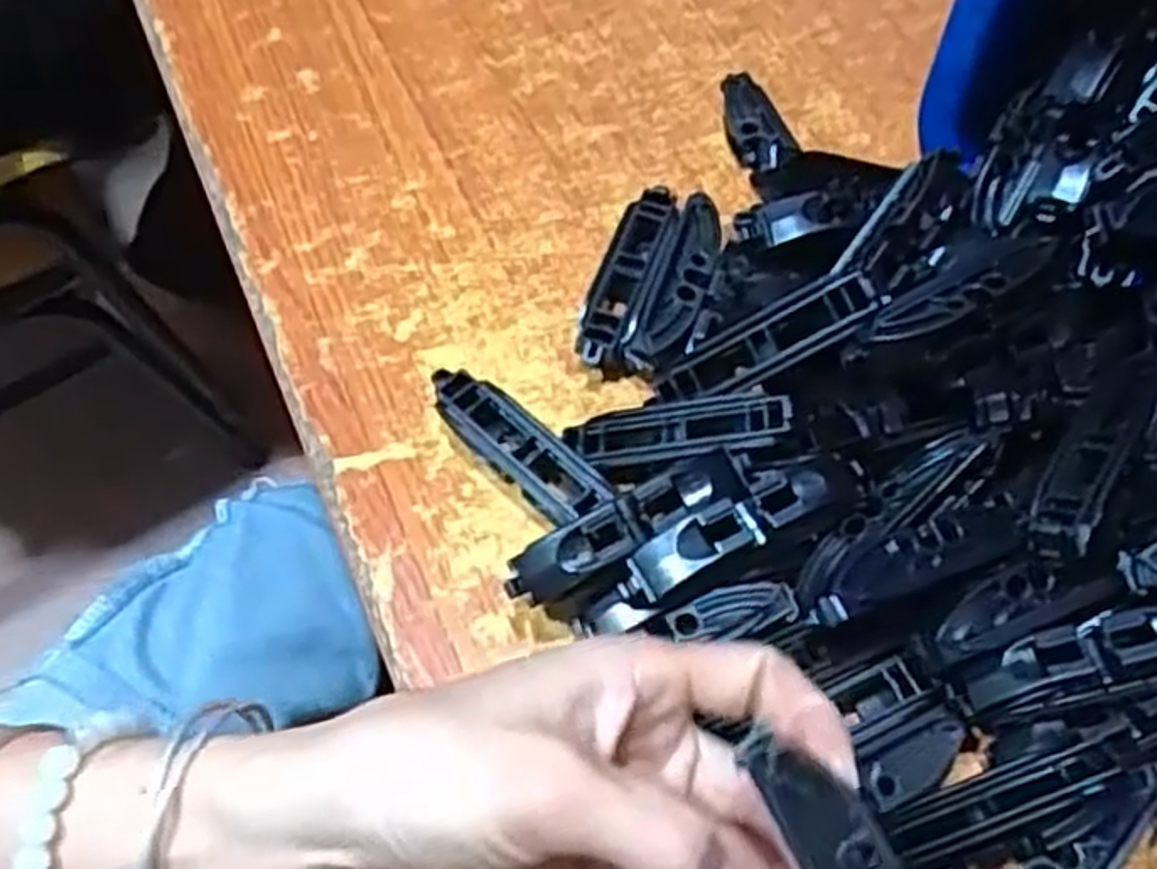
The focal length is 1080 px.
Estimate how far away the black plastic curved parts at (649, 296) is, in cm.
38.6
